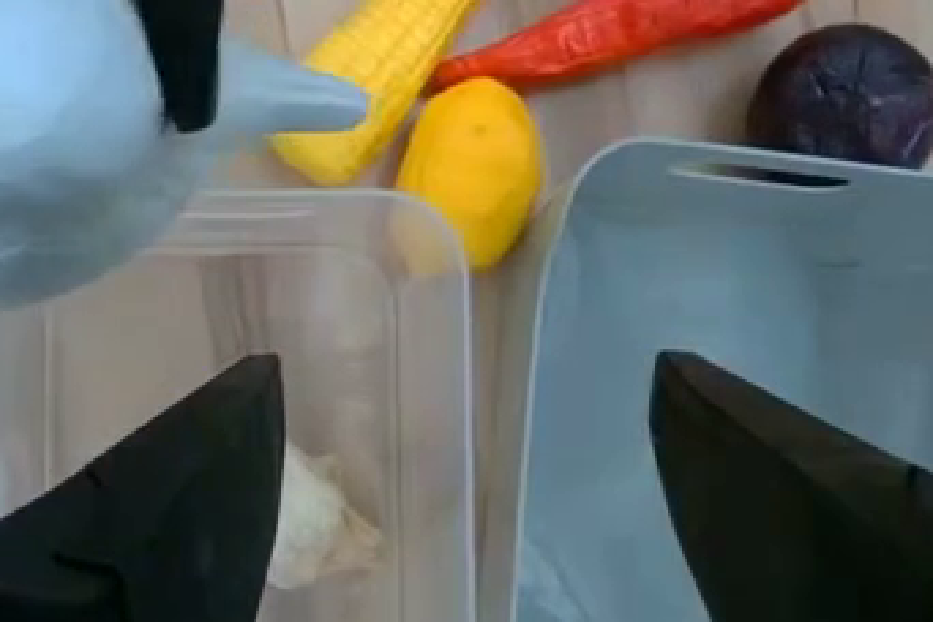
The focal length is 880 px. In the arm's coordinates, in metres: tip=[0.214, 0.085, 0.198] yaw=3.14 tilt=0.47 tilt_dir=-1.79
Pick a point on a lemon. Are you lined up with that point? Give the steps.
Lemon: pixel (470, 173)
Going straight down, the gripper lands at: (351, 353)
Offset right in the picture ~ 0.034 m
Offset up in the picture ~ 0.058 m
Picture right, in the arm's axes = (cos(yaw), sin(yaw)) = (cos(3.14), sin(3.14)) = (-1.000, 0.002)
Picture up, in the arm's axes = (-sin(yaw), cos(yaw)) = (-0.002, -1.000)
Move = offset right * picture right + offset up * picture up = 0.034 * (-1.000, 0.002) + 0.058 * (-0.002, -1.000) = (-0.034, -0.058) m
Target = tip + move = (0.214, 0.085) + (-0.034, -0.058) = (0.180, 0.027) m
Length of the move = sqrt((-0.034)**2 + (-0.058)**2) = 0.067 m
Lined up (within 0.02 m)? 0.067 >= 0.02, so no
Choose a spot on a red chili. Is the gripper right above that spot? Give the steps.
Red chili: pixel (628, 6)
Going straight down, the gripper lands at: (351, 353)
Offset right in the picture ~ 0.094 m
Offset up in the picture ~ 0.121 m
Picture right, in the arm's axes = (cos(yaw), sin(yaw)) = (cos(3.14), sin(3.14)) = (-1.000, 0.002)
Picture up, in the arm's axes = (-sin(yaw), cos(yaw)) = (-0.002, -1.000)
Move = offset right * picture right + offset up * picture up = 0.094 * (-1.000, 0.002) + 0.121 * (-0.002, -1.000) = (-0.094, -0.121) m
Target = tip + move = (0.214, 0.085) + (-0.094, -0.121) = (0.120, -0.036) m
Length of the move = sqrt((-0.094)**2 + (-0.121)**2) = 0.153 m
Lined up (within 0.02 m)? 0.153 >= 0.02, so no
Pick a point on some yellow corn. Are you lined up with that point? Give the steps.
Yellow corn: pixel (396, 28)
Going straight down, the gripper lands at: (351, 353)
Offset right in the picture ~ 0.012 m
Offset up in the picture ~ 0.106 m
Picture right, in the arm's axes = (cos(yaw), sin(yaw)) = (cos(3.14), sin(3.14)) = (-1.000, 0.002)
Picture up, in the arm's axes = (-sin(yaw), cos(yaw)) = (-0.002, -1.000)
Move = offset right * picture right + offset up * picture up = 0.012 * (-1.000, 0.002) + 0.106 * (-0.002, -1.000) = (-0.012, -0.106) m
Target = tip + move = (0.214, 0.085) + (-0.012, -0.106) = (0.202, -0.021) m
Length of the move = sqrt((-0.012)**2 + (-0.106)**2) = 0.107 m
Lined up (within 0.02 m)? 0.107 >= 0.02, so no
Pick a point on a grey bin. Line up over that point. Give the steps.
Grey bin: pixel (827, 323)
Going straight down, the gripper lands at: (351, 353)
Offset right in the picture ~ 0.179 m
Offset up in the picture ~ 0.011 m
Picture right, in the arm's axes = (cos(yaw), sin(yaw)) = (cos(3.14), sin(3.14)) = (-1.000, 0.002)
Picture up, in the arm's axes = (-sin(yaw), cos(yaw)) = (-0.002, -1.000)
Move = offset right * picture right + offset up * picture up = 0.179 * (-1.000, 0.002) + 0.011 * (-0.002, -1.000) = (-0.179, -0.011) m
Target = tip + move = (0.214, 0.085) + (-0.179, -0.011) = (0.035, 0.074) m
Length of the move = sqrt((-0.179)**2 + (-0.011)**2) = 0.179 m
Lined up before moving (within 0.02 m)? 0.179 >= 0.02, so no
